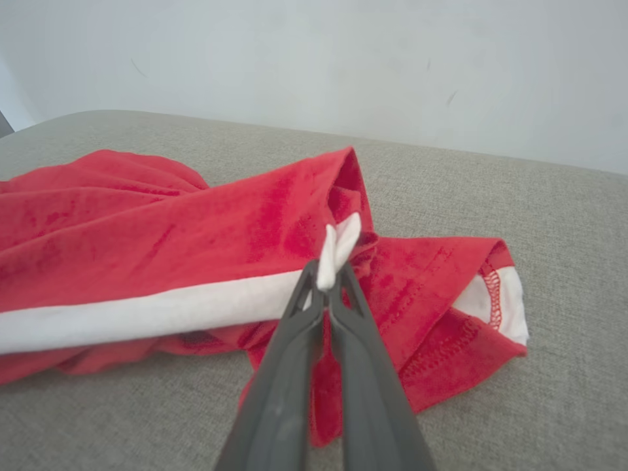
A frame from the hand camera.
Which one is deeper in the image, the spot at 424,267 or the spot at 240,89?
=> the spot at 240,89
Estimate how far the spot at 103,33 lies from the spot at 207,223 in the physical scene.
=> 706 millimetres
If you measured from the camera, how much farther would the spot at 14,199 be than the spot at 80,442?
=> 43 millimetres
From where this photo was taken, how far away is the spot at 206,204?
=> 141 millimetres
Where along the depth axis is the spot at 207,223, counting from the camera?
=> 137 millimetres
